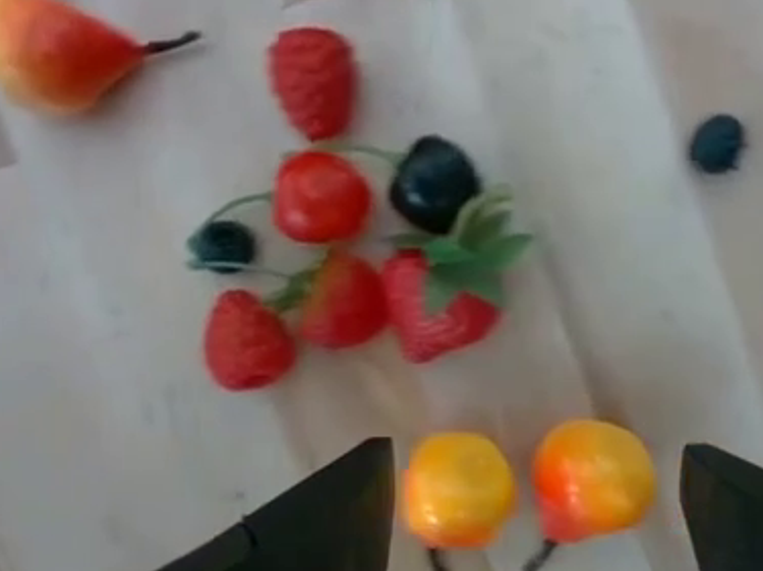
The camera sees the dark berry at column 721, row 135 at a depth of 7 inches.
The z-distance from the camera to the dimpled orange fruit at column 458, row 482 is 7 inches.
